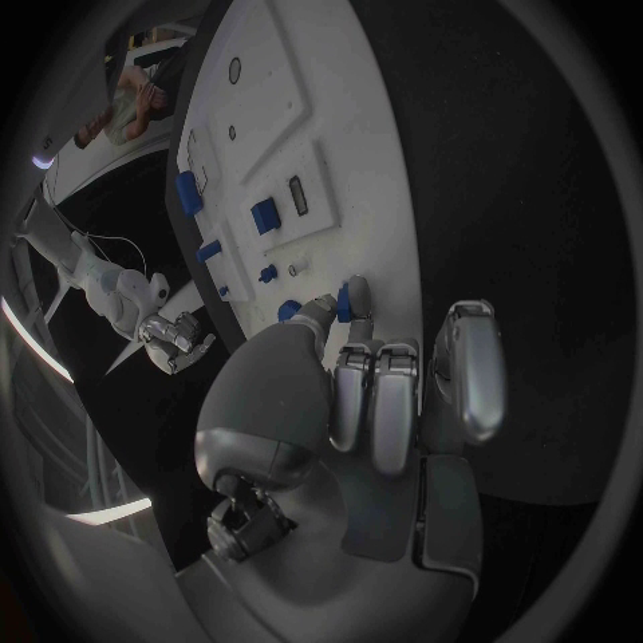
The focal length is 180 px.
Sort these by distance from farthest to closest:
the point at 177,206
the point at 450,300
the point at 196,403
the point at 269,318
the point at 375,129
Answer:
1. the point at 196,403
2. the point at 177,206
3. the point at 269,318
4. the point at 450,300
5. the point at 375,129

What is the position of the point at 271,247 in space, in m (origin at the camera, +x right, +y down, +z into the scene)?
(-0.051, -0.060, 0.166)

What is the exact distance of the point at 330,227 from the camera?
0.11 m

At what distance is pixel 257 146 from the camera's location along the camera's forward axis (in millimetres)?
112

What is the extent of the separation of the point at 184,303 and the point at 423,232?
1.90 meters

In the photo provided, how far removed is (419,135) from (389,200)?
1.33 inches

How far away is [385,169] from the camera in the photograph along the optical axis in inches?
3.18

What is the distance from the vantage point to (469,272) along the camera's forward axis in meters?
0.08

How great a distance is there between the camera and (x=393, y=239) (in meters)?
0.10

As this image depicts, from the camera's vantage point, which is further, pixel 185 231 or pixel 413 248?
pixel 185 231

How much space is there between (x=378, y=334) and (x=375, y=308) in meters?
0.02

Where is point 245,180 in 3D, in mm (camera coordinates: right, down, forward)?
(-77, -115, 149)

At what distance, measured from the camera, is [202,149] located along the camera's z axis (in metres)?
0.15

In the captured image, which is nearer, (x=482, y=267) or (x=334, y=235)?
(x=482, y=267)

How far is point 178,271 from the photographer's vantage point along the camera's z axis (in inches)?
52.75

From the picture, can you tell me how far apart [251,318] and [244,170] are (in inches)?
8.46

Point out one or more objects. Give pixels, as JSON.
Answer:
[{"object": "small blue peg", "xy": [344, 302]}]

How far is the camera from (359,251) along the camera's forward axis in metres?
0.12
